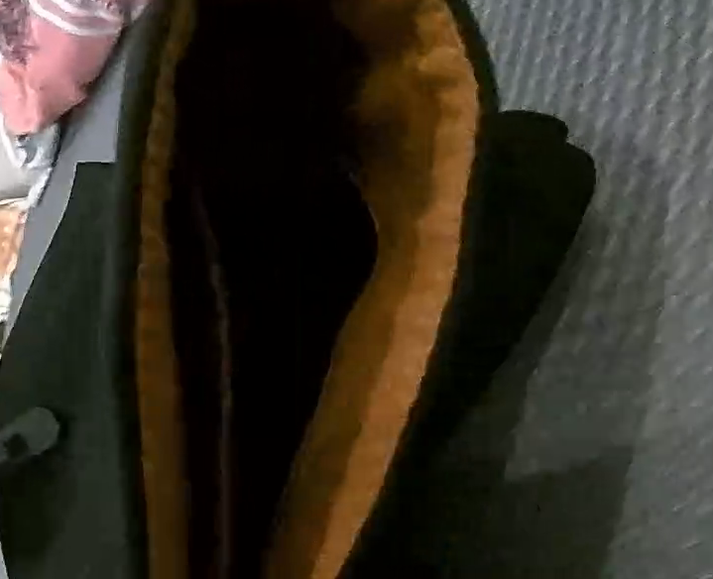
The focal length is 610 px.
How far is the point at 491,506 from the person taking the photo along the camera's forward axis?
10.8cm

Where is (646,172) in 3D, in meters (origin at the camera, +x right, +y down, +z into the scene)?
(0.051, -0.021, 0.096)

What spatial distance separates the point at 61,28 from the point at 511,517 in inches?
18.77

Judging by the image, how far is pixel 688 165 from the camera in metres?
0.090

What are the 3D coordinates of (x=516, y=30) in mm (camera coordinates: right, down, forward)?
(37, -57, 125)

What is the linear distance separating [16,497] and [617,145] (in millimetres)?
249

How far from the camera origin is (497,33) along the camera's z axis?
5.08 inches

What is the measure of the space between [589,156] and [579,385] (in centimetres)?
4.1

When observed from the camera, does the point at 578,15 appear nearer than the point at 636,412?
No

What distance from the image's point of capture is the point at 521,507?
10.3 cm

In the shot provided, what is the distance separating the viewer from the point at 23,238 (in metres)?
0.779

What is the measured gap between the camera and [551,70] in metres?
0.116

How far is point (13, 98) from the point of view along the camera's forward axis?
57.5 centimetres

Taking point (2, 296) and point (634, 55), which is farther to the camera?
point (2, 296)

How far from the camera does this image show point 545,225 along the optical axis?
0.109 m

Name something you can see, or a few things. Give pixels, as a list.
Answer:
- pants (531, 233)

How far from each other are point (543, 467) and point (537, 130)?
0.201 ft
